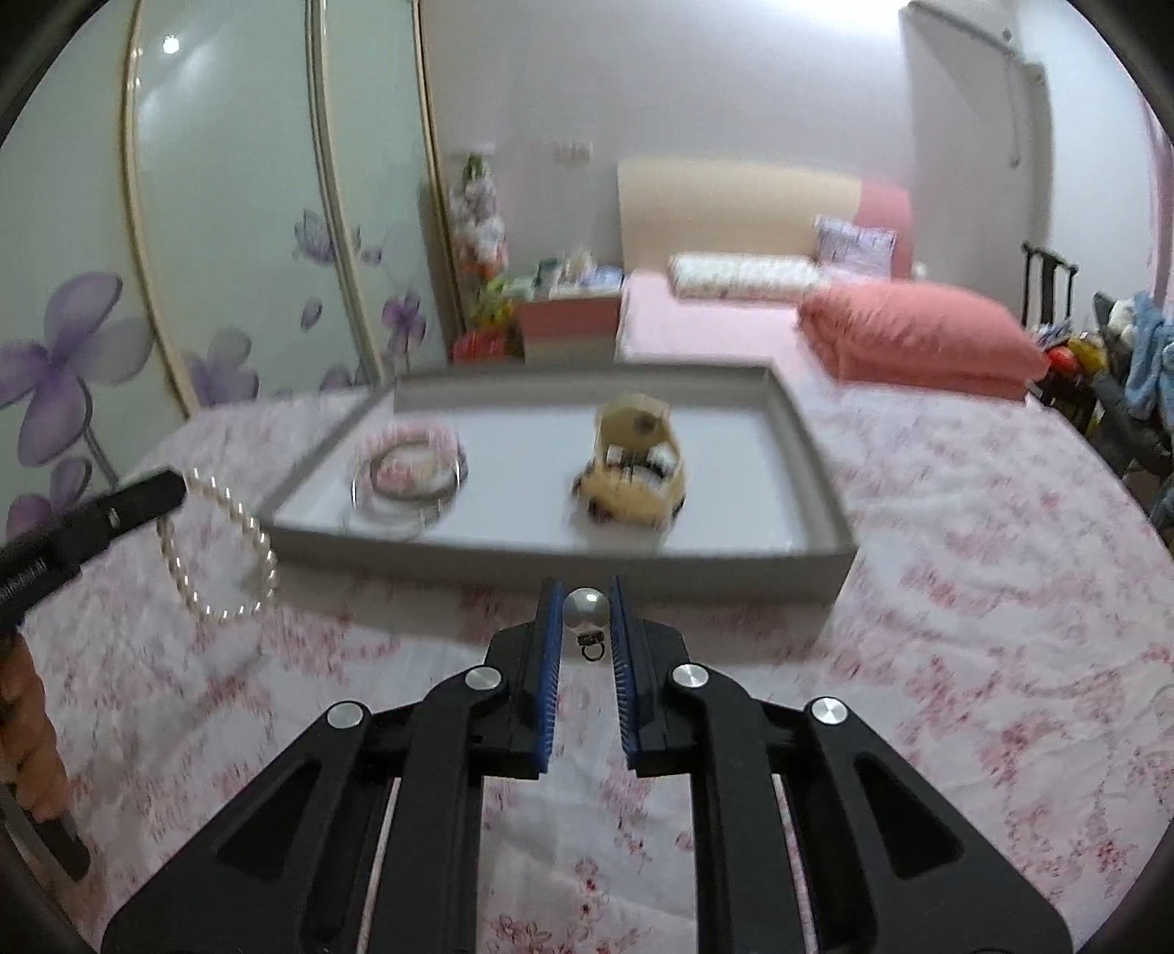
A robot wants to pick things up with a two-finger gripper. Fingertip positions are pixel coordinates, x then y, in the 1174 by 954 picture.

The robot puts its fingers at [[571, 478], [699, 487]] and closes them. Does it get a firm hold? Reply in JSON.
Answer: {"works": true}

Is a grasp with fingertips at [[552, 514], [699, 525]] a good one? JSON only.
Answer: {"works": false, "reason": "slips"}

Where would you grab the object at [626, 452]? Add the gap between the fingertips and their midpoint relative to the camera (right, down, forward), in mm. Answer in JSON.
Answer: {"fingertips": [[575, 475], [701, 484]], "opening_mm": 73, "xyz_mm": [29, 2, 258]}

